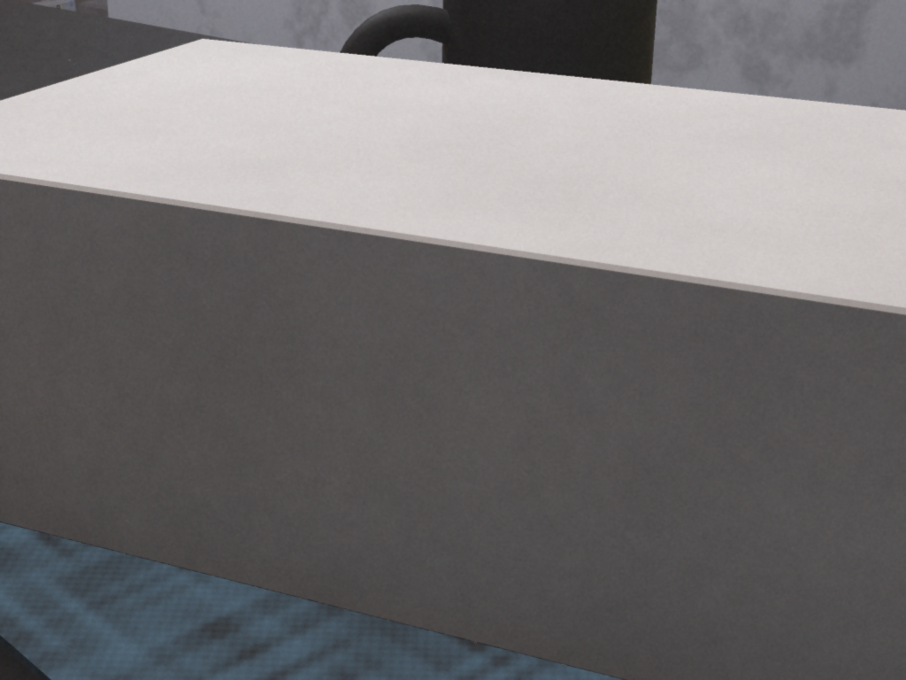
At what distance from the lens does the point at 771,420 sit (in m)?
0.222

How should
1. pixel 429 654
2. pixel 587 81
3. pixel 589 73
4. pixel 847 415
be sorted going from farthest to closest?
1. pixel 589 73
2. pixel 587 81
3. pixel 429 654
4. pixel 847 415

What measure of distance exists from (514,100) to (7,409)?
0.443 feet

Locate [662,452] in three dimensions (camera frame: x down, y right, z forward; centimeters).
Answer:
(1.9, 3.5, 23.2)

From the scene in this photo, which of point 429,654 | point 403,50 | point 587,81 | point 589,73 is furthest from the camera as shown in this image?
point 403,50

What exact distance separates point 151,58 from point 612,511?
7.73 inches

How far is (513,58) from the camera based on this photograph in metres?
0.406

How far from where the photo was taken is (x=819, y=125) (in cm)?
31.5

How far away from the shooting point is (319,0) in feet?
3.418

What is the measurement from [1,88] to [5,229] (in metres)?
0.456

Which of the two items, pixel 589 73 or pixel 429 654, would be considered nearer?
pixel 429 654

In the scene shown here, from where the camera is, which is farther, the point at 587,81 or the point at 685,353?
the point at 587,81

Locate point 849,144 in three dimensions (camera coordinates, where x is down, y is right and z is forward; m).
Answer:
(-0.042, 0.085, 0.299)

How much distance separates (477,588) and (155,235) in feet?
0.286

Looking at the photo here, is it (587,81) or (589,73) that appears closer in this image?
(587,81)

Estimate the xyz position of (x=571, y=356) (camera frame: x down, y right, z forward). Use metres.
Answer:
(0.003, 0.020, 0.232)

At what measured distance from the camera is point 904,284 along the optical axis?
0.716 ft

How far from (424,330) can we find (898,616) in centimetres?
9.1

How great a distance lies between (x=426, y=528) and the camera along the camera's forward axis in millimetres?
256

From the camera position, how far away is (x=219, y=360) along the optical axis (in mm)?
260

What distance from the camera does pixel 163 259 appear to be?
257 millimetres

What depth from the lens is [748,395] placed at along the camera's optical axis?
22.3 centimetres

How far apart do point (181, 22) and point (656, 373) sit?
3.225 feet
